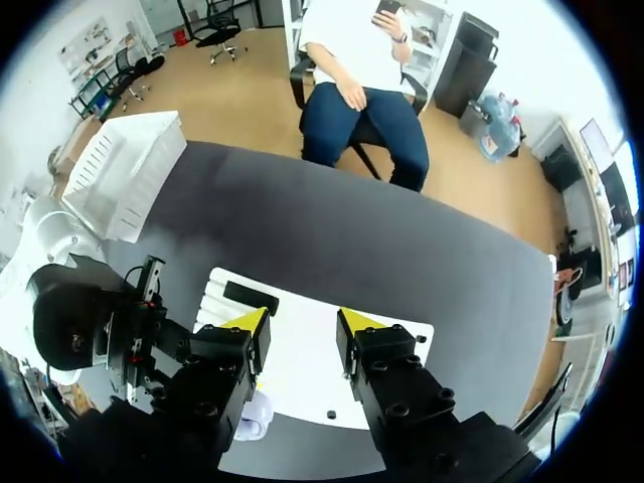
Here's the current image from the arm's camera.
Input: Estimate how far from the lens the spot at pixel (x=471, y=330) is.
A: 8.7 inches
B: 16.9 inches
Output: A
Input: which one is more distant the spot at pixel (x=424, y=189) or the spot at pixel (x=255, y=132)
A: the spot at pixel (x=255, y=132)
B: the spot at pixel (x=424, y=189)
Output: A
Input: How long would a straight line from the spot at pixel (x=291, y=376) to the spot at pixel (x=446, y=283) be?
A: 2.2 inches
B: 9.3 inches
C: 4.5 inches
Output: B
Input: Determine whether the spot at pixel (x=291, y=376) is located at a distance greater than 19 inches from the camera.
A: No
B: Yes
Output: A
